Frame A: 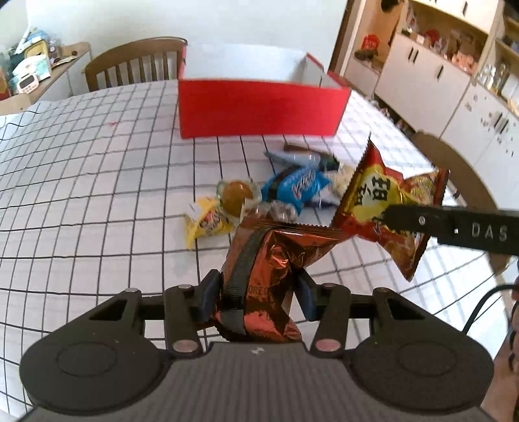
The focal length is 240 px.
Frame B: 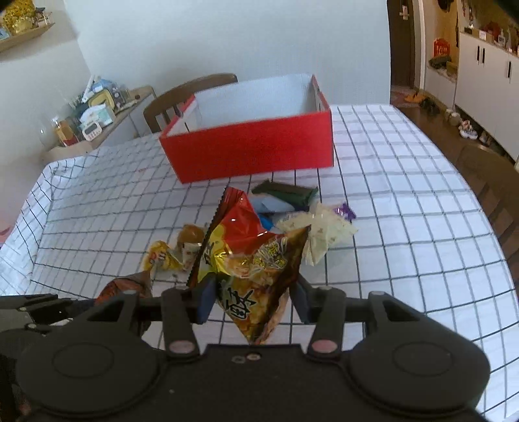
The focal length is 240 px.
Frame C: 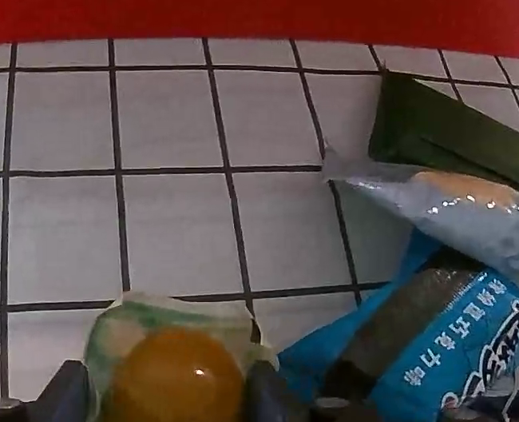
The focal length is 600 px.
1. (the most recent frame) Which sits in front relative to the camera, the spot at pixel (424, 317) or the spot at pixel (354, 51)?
The spot at pixel (424, 317)
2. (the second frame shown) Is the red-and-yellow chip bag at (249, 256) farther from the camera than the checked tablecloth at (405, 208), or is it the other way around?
The checked tablecloth
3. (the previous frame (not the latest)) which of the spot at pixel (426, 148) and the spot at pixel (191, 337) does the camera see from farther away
The spot at pixel (426, 148)
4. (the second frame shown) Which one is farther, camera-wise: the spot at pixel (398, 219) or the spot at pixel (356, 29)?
The spot at pixel (356, 29)
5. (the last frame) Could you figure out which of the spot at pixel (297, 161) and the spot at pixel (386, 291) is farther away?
The spot at pixel (297, 161)
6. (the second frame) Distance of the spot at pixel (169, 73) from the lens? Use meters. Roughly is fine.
~1.05 meters
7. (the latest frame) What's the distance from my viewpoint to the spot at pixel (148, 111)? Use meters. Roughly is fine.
~0.21 meters
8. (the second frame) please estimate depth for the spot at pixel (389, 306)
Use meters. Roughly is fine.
~0.07 meters
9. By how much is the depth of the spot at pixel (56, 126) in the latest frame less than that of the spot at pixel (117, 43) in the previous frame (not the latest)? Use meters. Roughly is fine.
0.67 meters
